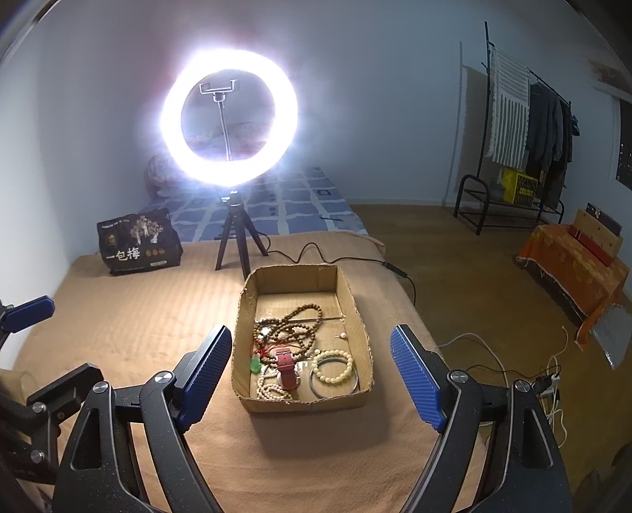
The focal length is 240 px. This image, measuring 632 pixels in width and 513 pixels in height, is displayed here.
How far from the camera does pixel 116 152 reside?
736 millimetres

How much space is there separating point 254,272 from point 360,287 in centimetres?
22.0

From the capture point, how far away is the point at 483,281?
3.376ft

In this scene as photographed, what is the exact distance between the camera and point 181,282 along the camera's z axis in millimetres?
510

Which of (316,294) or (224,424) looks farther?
(316,294)

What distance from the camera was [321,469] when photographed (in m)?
0.21

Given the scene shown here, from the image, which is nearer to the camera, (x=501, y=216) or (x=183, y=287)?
(x=183, y=287)

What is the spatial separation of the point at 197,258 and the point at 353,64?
1.63 metres

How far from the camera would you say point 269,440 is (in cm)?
24.5

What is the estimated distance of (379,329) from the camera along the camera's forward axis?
40.7 cm

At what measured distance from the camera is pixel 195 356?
0.282ft

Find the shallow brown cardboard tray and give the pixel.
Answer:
[351, 327]

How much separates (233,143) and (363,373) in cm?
43.6

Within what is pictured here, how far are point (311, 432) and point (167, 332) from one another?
12.18 inches

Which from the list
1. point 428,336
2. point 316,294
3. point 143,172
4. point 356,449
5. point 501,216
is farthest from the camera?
point 501,216

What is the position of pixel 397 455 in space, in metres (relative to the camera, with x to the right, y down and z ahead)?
(0.109, 0.244, 0.221)

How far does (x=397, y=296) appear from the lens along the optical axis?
483 mm

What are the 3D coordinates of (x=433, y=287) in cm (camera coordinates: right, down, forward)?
(56.1, 11.7, 100.9)
